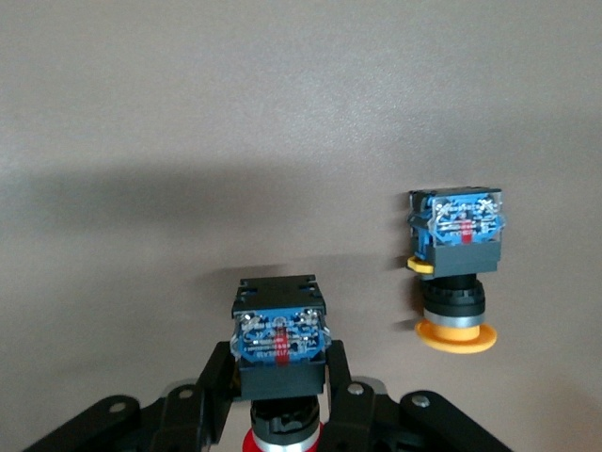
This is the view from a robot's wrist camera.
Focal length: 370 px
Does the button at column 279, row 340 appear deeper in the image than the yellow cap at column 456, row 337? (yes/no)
no

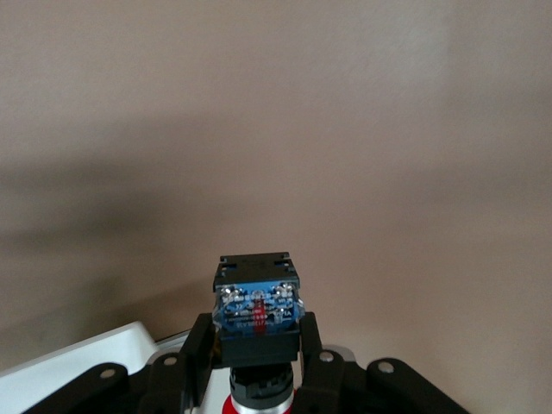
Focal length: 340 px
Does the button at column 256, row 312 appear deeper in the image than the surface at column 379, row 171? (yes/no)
no

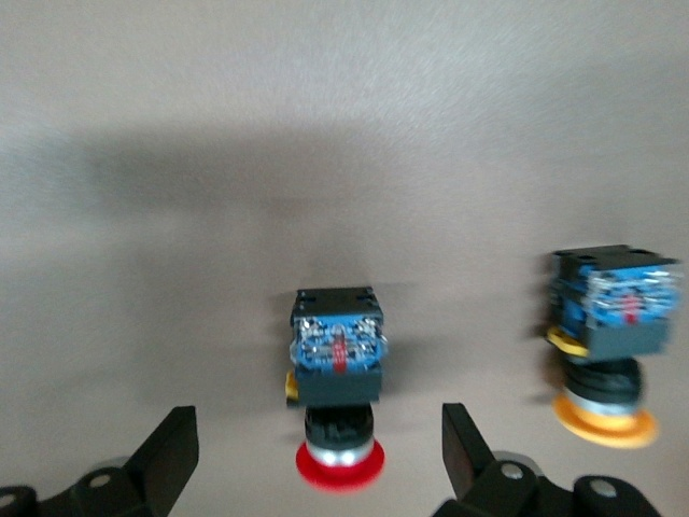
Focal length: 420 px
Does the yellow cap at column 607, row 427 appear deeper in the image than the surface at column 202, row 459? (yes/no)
no

